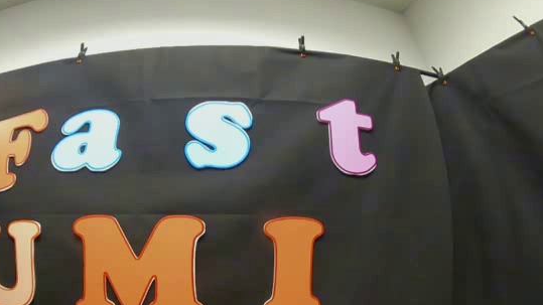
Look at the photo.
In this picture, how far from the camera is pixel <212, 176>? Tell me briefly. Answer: Along the camera's viewing axis, pixel <212, 176> is 32.2 in out.
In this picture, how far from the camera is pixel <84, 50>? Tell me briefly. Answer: Along the camera's viewing axis, pixel <84, 50> is 37.6 in out.
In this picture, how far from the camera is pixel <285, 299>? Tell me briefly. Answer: Along the camera's viewing axis, pixel <285, 299> is 28.7 in out.
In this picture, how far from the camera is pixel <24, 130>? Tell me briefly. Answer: Along the camera's viewing axis, pixel <24, 130> is 31.2 in out.
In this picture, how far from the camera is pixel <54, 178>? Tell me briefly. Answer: Along the camera's viewing axis, pixel <54, 178> is 29.4 in out.
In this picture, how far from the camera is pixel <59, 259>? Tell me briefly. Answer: Along the camera's viewing axis, pixel <59, 259> is 25.7 in out.
